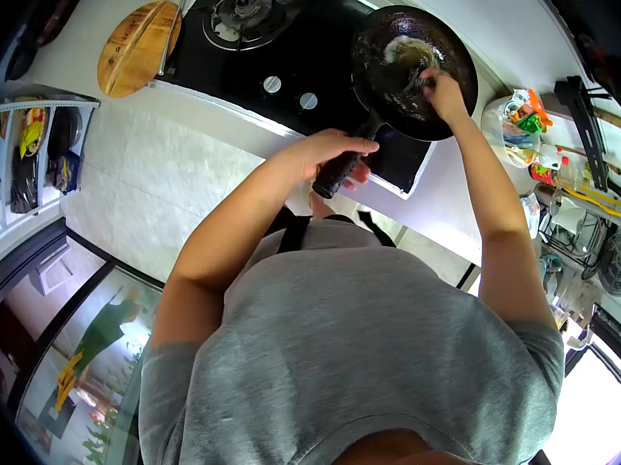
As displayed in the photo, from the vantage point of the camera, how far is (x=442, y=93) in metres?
0.333

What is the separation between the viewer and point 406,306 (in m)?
0.194

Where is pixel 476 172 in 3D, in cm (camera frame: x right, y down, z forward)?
(26.2, -9.7, 30.4)

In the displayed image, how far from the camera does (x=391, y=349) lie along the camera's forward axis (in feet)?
0.543

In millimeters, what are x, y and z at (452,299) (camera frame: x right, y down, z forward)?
(137, 65, 195)

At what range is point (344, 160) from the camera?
0.350m

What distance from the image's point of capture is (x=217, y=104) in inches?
18.87

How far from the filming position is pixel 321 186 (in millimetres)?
349

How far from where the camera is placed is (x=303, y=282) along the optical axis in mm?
215

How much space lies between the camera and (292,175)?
1.046 feet

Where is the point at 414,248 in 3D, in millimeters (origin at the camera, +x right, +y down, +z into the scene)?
(561, 90, 1203)

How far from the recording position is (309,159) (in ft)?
1.039
